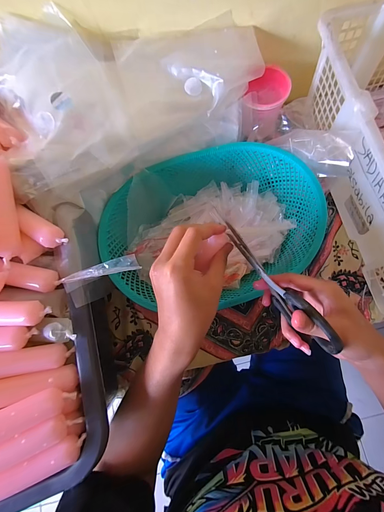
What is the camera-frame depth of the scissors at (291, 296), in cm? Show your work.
Opposite edges: (226, 233), (342, 350)
True size across the view ≈ 17.8 cm
Size in the image = sqrt((342 - 226)^2 + (350 - 233)^2) = 165 px
Focal length ≈ 250 px
Depth = focal length * true size / size in the image = 250 * 17.8 / 165 = 27.0 cm
